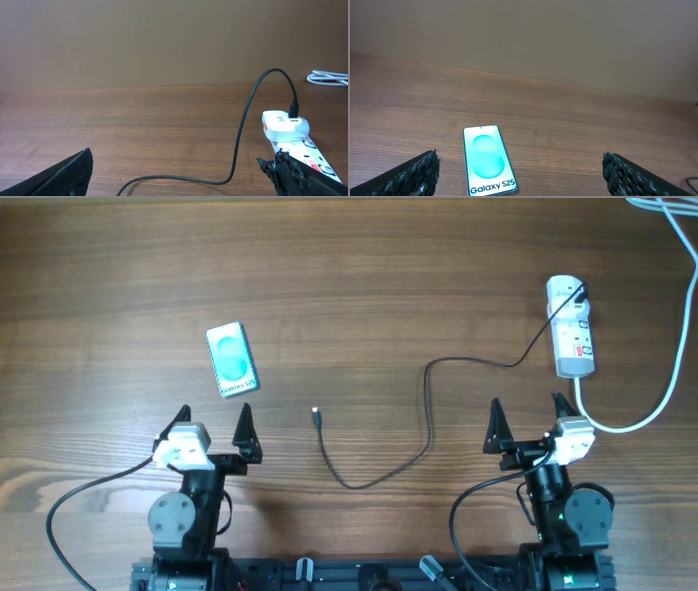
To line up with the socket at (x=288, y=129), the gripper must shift right.
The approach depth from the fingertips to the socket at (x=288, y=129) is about 184 millimeters.
